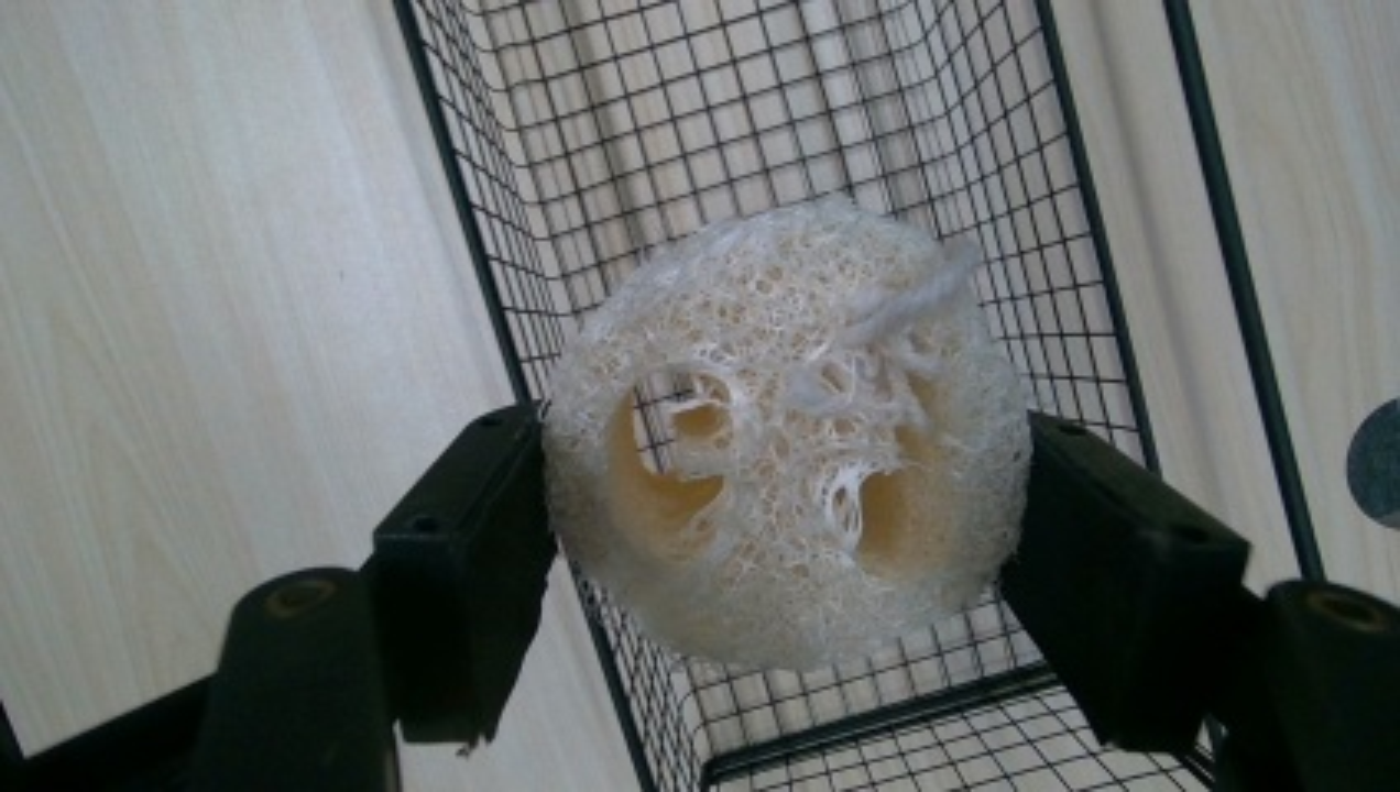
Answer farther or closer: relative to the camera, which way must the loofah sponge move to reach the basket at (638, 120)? farther
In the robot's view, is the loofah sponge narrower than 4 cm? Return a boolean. False
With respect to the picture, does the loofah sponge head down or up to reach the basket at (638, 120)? up
